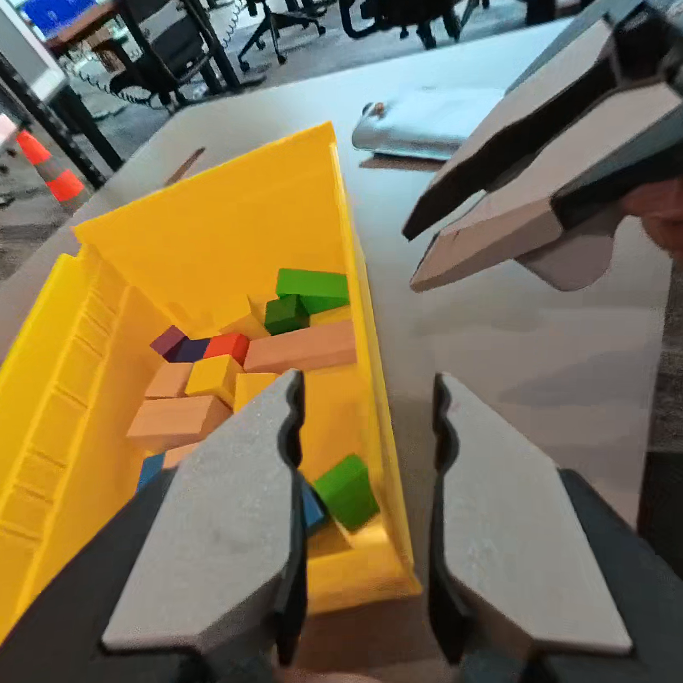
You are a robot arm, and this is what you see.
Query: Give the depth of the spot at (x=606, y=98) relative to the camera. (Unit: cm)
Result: Roughly 15.8 cm.
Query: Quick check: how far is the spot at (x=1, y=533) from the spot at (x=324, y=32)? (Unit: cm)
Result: My estimate is 420.7 cm.
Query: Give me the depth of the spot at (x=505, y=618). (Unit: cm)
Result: The depth is 5.8 cm.
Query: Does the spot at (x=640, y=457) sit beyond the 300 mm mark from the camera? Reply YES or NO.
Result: NO.
